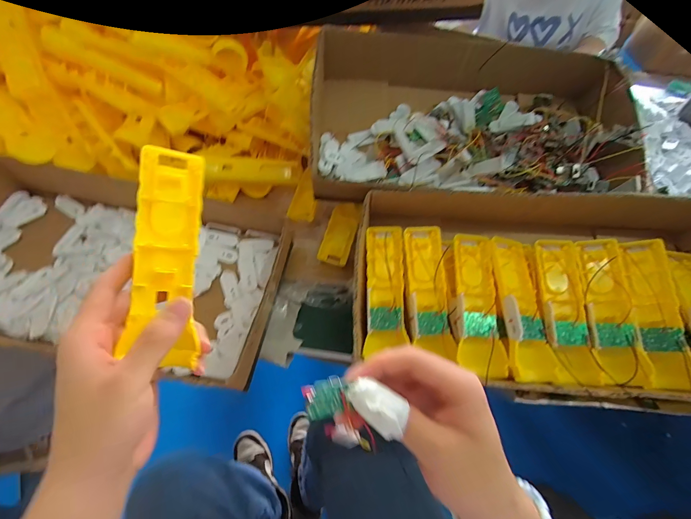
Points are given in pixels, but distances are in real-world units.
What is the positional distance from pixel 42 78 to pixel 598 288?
30.81 inches

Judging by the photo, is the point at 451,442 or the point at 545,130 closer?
the point at 451,442

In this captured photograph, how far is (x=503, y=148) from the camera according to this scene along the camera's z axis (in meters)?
0.453

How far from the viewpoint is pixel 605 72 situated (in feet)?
1.466

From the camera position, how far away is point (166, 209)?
246 millimetres

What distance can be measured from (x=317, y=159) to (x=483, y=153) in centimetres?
22.3

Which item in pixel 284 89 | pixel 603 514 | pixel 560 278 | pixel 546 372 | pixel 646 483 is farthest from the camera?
pixel 603 514

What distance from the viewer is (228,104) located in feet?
1.661

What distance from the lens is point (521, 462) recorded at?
1.247 m

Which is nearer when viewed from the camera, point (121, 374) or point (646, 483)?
point (121, 374)

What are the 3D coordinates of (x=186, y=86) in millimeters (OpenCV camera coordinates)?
(-243, -264, 498)

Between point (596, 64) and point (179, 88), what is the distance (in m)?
0.606

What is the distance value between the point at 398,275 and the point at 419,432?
209 mm

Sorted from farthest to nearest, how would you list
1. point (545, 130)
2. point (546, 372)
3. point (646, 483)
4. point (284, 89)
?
1. point (646, 483)
2. point (284, 89)
3. point (545, 130)
4. point (546, 372)

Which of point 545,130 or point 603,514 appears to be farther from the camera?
point 603,514

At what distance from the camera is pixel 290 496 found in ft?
2.774

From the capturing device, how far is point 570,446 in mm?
1103

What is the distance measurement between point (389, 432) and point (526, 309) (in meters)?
0.240

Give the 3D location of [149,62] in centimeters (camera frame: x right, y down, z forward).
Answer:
(-29.4, -29.4, 48.8)

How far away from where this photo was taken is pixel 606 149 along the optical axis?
17.22 inches

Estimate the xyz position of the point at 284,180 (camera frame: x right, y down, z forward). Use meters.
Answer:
(-0.099, -0.128, 0.530)

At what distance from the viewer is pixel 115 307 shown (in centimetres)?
22.3

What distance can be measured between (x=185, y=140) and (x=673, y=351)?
28.34 inches
